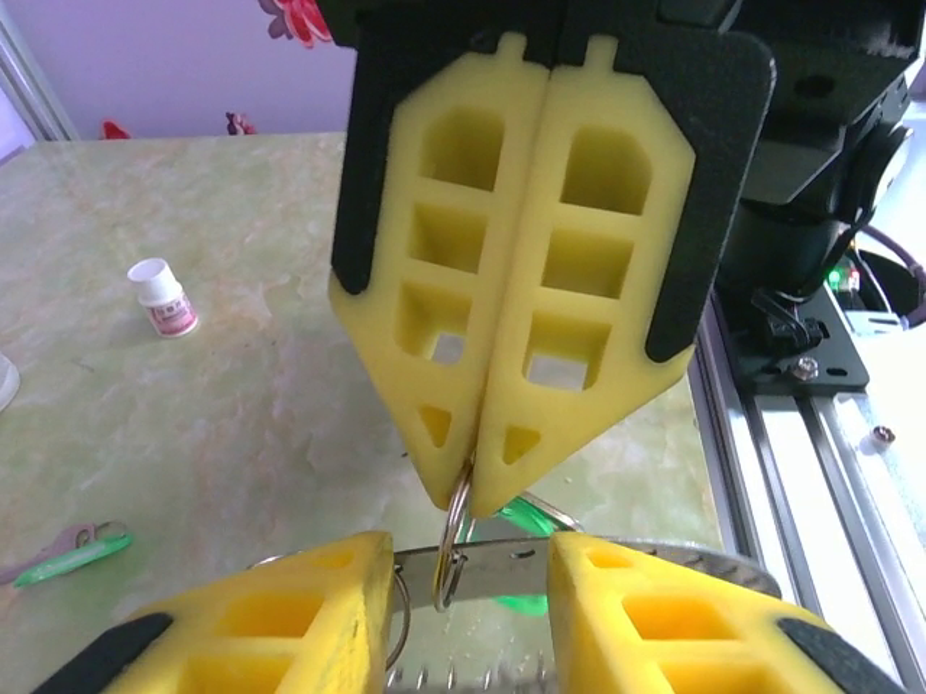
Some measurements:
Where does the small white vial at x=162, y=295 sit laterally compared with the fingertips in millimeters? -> Left: 208 mm.
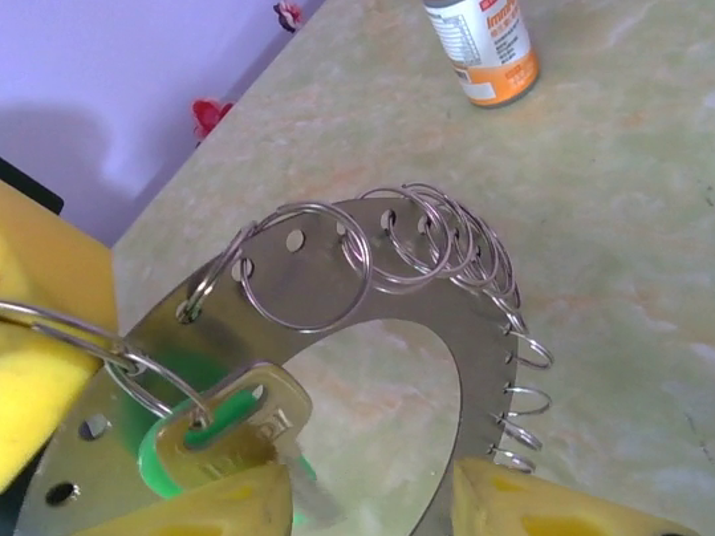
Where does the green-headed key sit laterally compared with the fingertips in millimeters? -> Left: 29 mm.
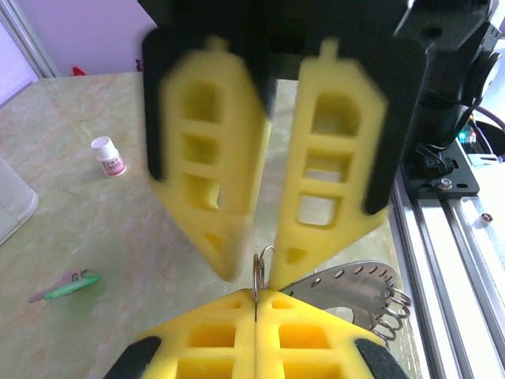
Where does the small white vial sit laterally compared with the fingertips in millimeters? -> Left: 195 mm.
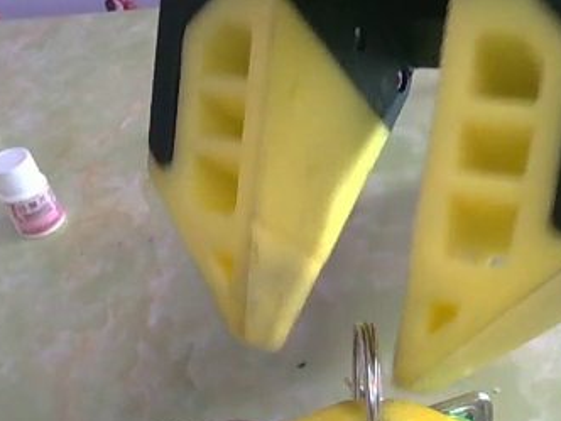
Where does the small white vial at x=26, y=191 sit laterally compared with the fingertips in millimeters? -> Left: 207 mm.
